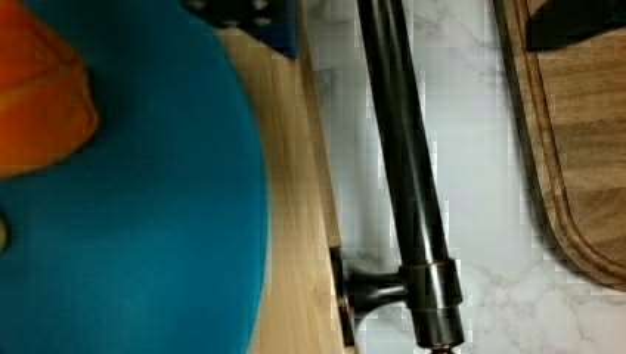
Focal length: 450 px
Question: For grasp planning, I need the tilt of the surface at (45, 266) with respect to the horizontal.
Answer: approx. 3 deg

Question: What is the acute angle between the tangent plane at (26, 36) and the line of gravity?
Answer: approx. 15 deg

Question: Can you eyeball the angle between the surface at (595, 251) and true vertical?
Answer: approx. 85 deg

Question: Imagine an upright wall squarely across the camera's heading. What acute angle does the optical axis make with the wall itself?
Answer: approx. 8 deg

